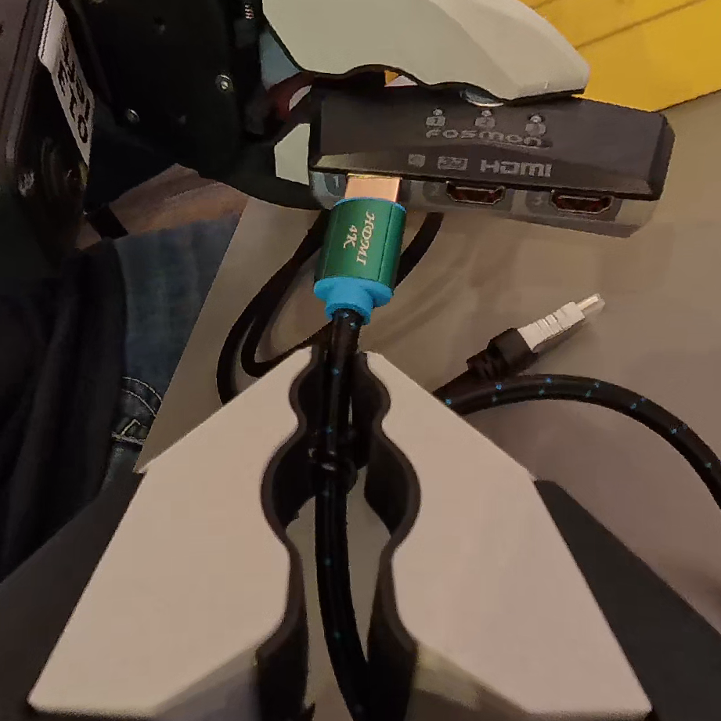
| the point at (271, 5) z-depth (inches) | 7.2 |
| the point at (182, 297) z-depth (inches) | 17.1 |
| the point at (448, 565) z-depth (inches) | 3.1 |
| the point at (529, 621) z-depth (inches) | 2.8 |
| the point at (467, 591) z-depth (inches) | 2.9 |
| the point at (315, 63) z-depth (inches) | 7.5 |
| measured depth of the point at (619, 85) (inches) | 13.7 |
